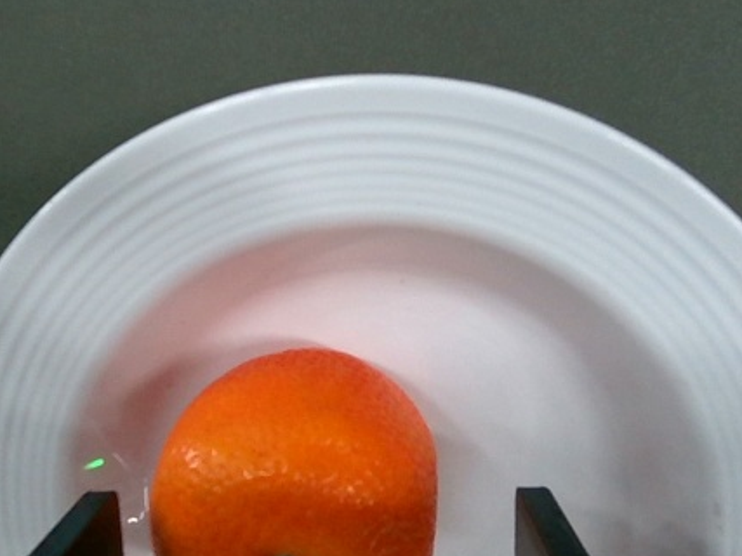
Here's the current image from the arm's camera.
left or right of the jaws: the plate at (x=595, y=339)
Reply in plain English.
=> I'd say right.
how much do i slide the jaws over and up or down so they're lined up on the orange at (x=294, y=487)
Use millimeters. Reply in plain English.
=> Approximately 3 millimeters to the left and 25 millimeters up.
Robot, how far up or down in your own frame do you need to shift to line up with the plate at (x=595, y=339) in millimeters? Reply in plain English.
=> Approximately 49 millimeters up.
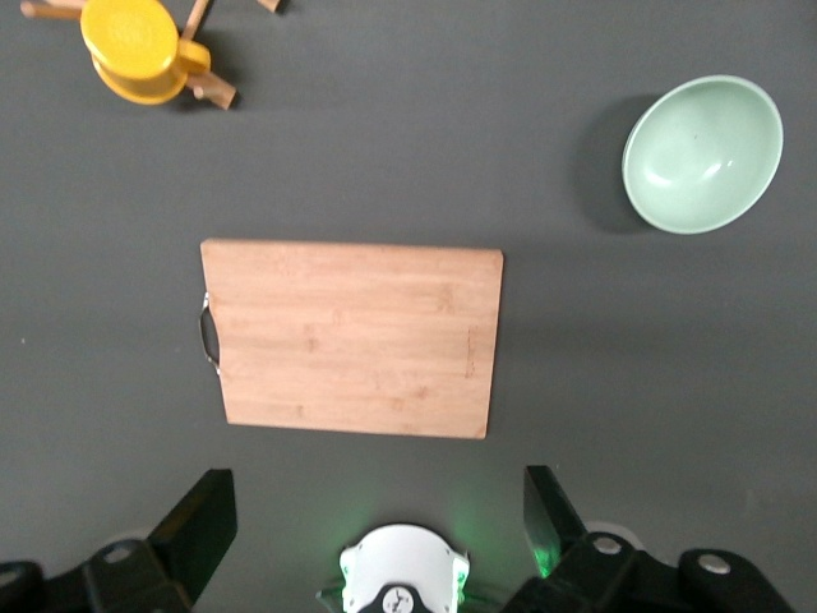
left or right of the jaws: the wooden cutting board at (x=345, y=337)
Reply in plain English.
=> I'd say left.
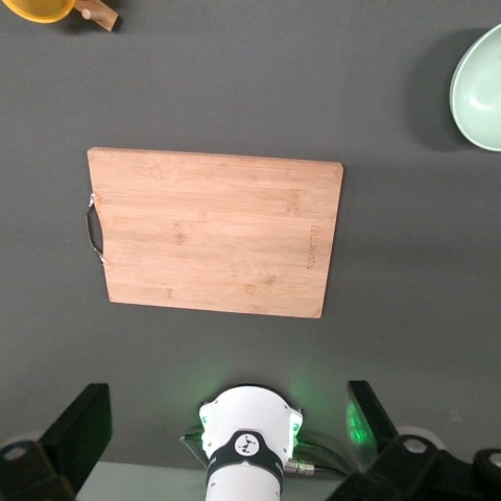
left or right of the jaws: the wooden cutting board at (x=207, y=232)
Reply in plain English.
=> I'd say left.
